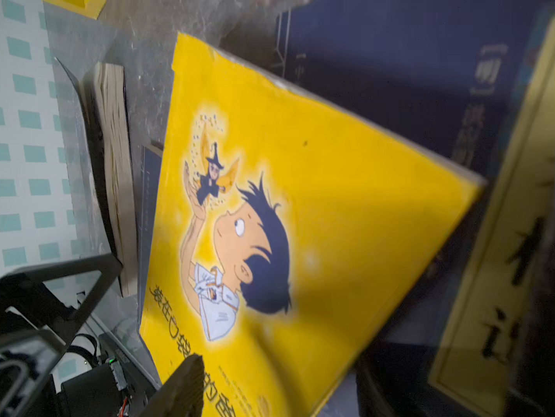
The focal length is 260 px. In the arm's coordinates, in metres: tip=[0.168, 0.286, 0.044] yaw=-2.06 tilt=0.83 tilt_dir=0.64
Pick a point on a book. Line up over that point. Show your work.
Book: pixel (298, 197)
Where the gripper would land: (279, 371)
Offset right in the picture ≈ 0.008 m
Offset up in the picture ≈ 0.060 m
Picture right, in the arm's axes = (cos(yaw), sin(yaw)) = (cos(-2.06), sin(-2.06)) = (-0.470, -0.883)
Picture up, in the arm's axes = (-sin(yaw), cos(yaw)) = (0.883, -0.470)
Move = offset right · picture right + offset up · picture up = 0.008 · (-0.470, -0.883) + 0.060 · (0.883, -0.470) = (0.049, -0.035) m
Target = tip + move = (0.168, 0.286) + (0.049, -0.035) = (0.217, 0.251) m
Distance to move = √(0.049² + (-0.035)²) = 0.060 m
Lined up before the move (within 0.02 m)? 0.060 ≥ 0.02, so no
